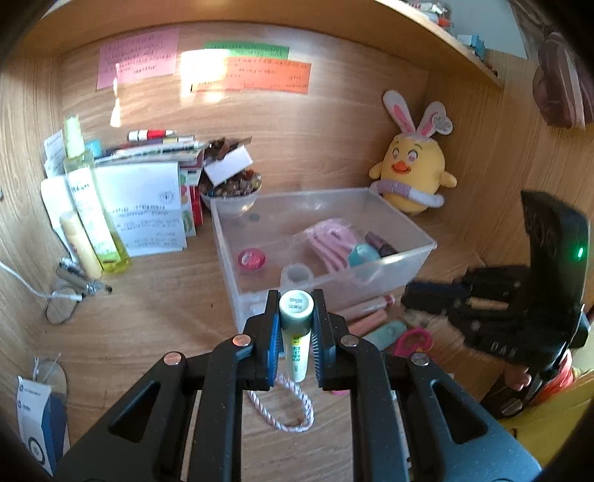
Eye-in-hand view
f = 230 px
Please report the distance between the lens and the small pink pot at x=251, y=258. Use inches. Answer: approx. 11.2 inches
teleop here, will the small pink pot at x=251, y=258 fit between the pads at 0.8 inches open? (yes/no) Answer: no
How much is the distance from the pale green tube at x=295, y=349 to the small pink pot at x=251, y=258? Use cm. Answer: approx. 17.9 centimeters
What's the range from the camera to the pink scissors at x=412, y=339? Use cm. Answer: approx. 21.7 centimeters
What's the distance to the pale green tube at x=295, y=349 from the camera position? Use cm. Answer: approx. 11.9 centimeters
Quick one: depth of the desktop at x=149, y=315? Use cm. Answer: approx. 21.0 centimeters
